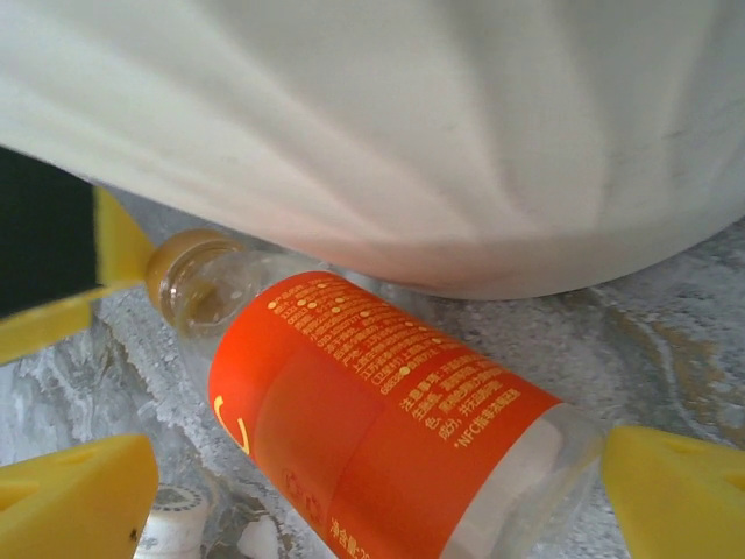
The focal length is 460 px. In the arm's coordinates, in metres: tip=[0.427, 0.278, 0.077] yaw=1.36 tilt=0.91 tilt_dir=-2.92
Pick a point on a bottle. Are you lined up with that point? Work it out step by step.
Bottle: pixel (404, 443)
Spot straight below the gripper: (379, 452)
Gap right in the picture ≈ 0.008 m
Gap up in the picture ≈ 0.002 m
Picture right, in the arm's axes = (cos(yaw), sin(yaw)) = (cos(1.36), sin(1.36)) = (0.209, 0.978)
Picture up, in the arm's axes = (-sin(yaw), cos(yaw)) = (-0.978, 0.209)
Move = gap right × picture right + gap up × picture up = 0.008 × (0.209, 0.978) + 0.002 × (-0.978, 0.209) = (0.000, 0.008) m
Target = tip + move = (0.427, 0.278) + (0.000, 0.008) = (0.427, 0.286) m
Length of the move = √(0.000² + 0.008²) = 0.008 m
Lined up (within 0.02 m)? 0.008 < 0.02, so yes
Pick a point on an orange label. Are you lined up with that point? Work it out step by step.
Orange label: pixel (368, 414)
Spot straight below the gripper: (379, 452)
Gap right in the picture ≈ -0.001 m
Gap up in the picture ≈ 0.008 m
Picture right, in the arm's axes = (cos(yaw), sin(yaw)) = (cos(1.36), sin(1.36)) = (0.209, 0.978)
Picture up, in the arm's axes = (-sin(yaw), cos(yaw)) = (-0.978, 0.209)
Move = gap right × picture right + gap up × picture up = -0.001 × (0.209, 0.978) + 0.008 × (-0.978, 0.209) = (-0.008, 0.001) m
Target = tip + move = (0.427, 0.278) + (-0.008, 0.001) = (0.419, 0.279) m
Length of the move = √((-0.008)² + 0.001²) = 0.008 m
Lined up (within 0.02 m)? 0.008 < 0.02, so yes
